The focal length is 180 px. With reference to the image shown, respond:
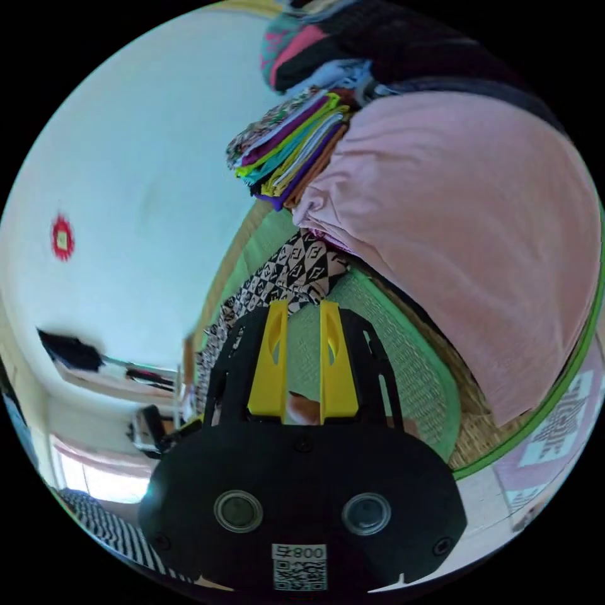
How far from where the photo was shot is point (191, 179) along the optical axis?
681 millimetres

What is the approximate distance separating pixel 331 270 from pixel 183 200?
3.234 ft

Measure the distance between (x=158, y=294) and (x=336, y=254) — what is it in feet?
4.335

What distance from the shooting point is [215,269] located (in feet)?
3.583

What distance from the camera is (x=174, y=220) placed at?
78.3 cm

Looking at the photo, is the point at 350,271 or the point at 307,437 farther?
the point at 350,271

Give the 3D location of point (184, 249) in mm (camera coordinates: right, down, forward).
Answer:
(-751, -372, 924)

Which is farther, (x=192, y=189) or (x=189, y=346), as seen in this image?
(x=189, y=346)

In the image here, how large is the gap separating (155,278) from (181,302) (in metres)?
0.271

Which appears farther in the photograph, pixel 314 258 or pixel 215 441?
pixel 314 258

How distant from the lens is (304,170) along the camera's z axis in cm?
44.4

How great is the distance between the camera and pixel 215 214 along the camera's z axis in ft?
2.849

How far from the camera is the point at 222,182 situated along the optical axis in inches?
29.99

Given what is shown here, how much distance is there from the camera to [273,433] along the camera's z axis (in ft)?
0.155

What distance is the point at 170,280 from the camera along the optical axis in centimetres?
100.6

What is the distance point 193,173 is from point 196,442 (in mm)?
1130

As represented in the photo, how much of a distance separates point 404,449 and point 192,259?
1265 millimetres

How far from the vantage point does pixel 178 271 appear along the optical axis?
3.257ft

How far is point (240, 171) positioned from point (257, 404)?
1.988ft

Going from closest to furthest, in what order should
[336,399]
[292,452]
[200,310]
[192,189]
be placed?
[292,452] → [336,399] → [192,189] → [200,310]

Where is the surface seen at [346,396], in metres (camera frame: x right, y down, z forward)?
(0.016, 0.034, 0.065)

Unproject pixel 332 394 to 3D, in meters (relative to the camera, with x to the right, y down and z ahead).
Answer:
(0.011, 0.034, 0.066)

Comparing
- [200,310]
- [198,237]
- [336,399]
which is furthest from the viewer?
[200,310]
